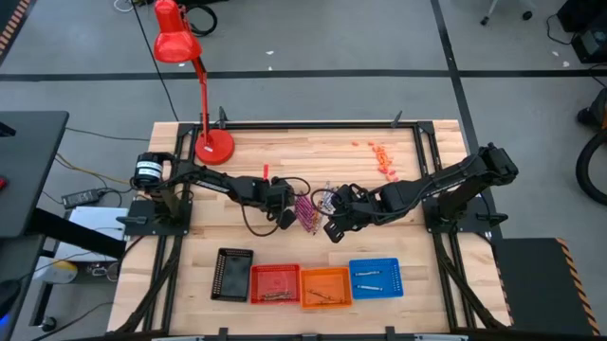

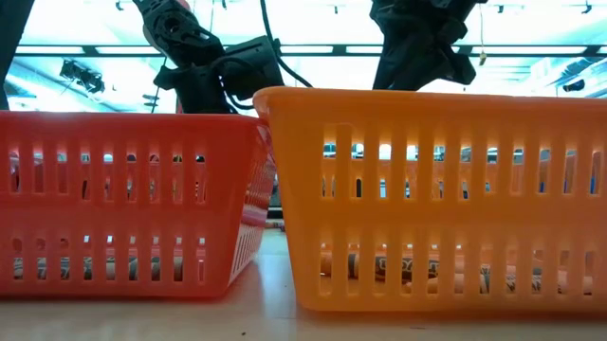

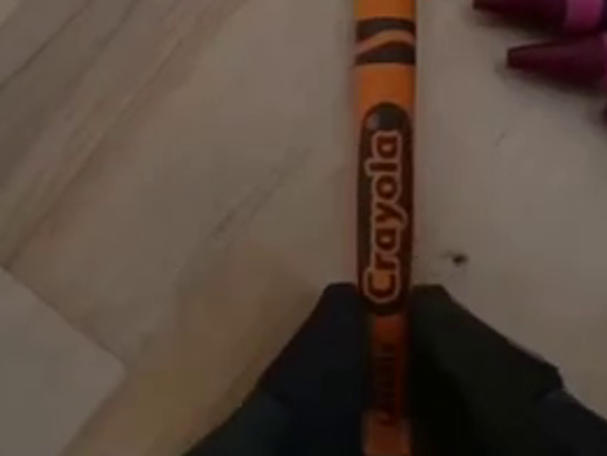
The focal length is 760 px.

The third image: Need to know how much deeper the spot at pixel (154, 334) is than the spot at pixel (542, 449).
~0.037 m.
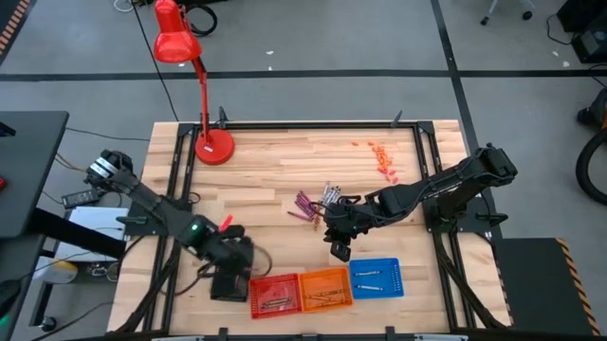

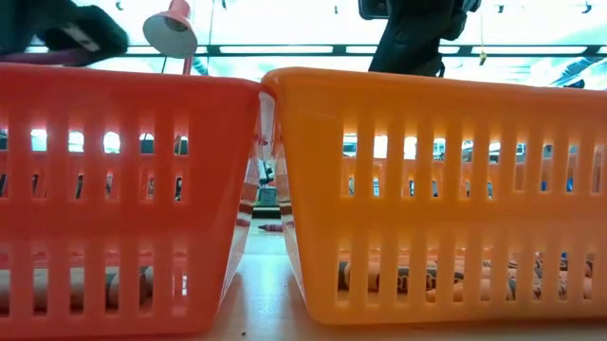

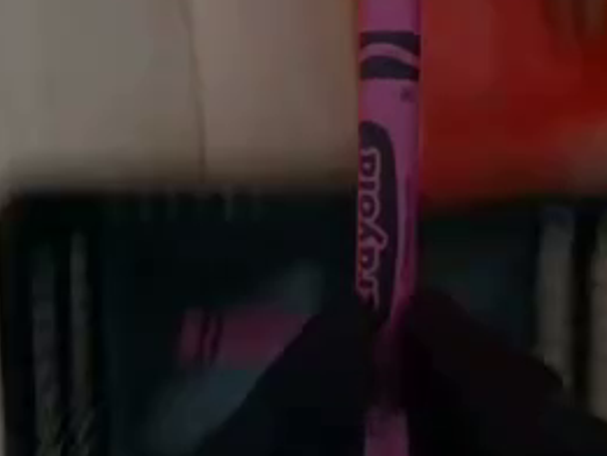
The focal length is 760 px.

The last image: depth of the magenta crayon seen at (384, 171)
~0.096 m.
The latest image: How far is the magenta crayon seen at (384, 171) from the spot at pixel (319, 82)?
~0.135 m.
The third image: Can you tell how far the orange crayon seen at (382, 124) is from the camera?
~0.096 m.
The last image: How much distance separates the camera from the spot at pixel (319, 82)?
~0.225 m.
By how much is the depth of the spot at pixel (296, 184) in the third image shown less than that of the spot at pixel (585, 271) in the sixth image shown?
0.104 m.
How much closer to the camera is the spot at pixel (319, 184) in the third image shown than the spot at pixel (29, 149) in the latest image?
0.117 m.
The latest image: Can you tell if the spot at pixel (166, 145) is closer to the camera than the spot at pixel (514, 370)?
No.
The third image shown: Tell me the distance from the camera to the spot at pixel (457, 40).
~0.098 m.
